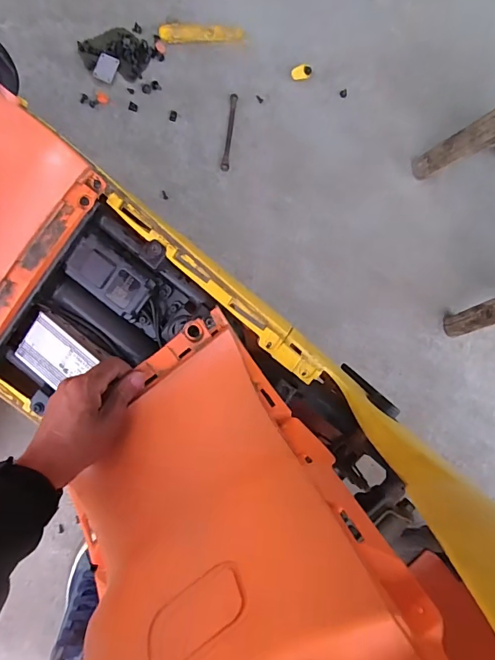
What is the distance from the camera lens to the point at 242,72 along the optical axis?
737mm

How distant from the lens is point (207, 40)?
2.412 ft

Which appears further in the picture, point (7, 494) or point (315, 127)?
point (315, 127)

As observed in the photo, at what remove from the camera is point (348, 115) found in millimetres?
758

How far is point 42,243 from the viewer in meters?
0.441

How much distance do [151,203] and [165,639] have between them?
64.6cm

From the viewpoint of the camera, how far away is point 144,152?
0.723 meters

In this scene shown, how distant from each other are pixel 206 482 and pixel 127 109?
0.670m

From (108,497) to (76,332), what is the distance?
203 millimetres

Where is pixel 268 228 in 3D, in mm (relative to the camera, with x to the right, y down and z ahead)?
(37, -179, 729)

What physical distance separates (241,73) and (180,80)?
0.359 feet

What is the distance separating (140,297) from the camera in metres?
0.468

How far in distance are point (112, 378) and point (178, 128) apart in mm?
523

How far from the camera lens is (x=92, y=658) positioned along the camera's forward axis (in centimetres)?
26.2

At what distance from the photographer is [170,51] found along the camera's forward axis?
729mm

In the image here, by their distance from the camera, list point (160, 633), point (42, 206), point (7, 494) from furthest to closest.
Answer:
point (42, 206), point (7, 494), point (160, 633)

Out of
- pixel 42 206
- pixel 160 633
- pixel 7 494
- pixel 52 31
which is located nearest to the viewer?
pixel 160 633

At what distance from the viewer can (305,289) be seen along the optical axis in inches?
29.13

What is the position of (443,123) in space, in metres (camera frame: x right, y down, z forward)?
(0.367, -0.388, 0.775)

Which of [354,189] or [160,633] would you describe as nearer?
[160,633]

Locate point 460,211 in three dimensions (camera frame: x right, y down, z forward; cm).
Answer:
(39.6, -22.0, 76.8)

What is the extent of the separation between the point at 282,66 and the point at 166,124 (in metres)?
0.233
